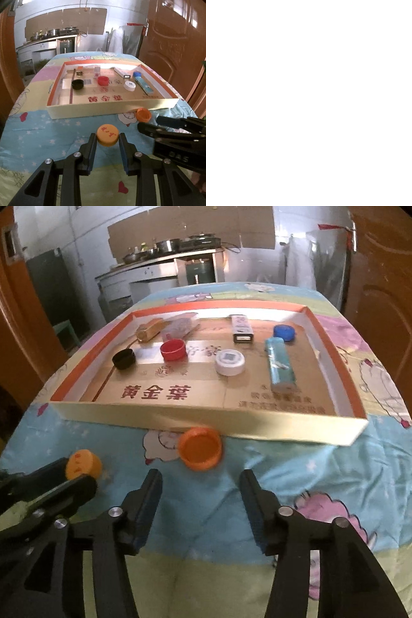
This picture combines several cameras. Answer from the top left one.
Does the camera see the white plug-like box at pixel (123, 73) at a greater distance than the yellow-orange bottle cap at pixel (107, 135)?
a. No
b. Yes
b
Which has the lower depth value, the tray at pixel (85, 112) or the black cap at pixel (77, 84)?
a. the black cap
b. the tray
b
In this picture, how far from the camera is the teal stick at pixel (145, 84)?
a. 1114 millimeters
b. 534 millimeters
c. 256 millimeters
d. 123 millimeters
c
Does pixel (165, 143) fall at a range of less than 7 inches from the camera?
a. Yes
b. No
a
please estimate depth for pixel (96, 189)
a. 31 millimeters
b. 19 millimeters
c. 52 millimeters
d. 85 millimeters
d
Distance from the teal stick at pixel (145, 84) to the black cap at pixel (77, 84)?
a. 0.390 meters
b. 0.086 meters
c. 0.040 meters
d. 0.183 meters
d
